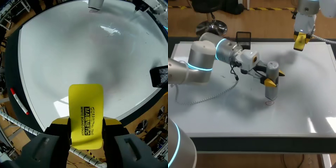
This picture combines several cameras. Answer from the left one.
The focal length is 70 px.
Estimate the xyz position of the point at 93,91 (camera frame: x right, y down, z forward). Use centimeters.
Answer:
(1.2, 1.0, 9.5)

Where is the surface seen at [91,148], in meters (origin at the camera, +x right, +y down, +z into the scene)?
(0.011, 0.099, 0.081)

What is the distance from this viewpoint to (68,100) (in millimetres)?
203

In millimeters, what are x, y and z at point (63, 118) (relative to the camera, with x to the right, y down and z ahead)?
(-28, 45, 87)

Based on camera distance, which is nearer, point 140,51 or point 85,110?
point 85,110

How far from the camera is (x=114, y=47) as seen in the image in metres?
0.197

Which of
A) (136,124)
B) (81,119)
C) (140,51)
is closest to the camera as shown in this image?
(81,119)

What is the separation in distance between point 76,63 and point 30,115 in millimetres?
257

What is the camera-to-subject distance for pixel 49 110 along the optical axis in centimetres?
20.5

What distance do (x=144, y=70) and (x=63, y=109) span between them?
30.7 cm

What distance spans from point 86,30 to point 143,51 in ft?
0.746

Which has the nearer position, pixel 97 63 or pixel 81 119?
pixel 81 119

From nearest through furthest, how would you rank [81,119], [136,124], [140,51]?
[81,119]
[140,51]
[136,124]

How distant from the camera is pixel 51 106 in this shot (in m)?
0.204

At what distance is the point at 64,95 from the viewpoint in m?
0.203

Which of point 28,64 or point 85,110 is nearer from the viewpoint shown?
point 85,110

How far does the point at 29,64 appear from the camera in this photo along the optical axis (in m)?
0.203

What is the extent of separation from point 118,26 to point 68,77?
264mm

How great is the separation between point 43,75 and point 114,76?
212 mm

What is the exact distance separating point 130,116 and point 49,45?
0.365 m

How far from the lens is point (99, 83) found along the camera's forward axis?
0.201 meters

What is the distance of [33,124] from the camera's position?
212 millimetres

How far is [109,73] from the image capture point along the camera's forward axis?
20.0cm
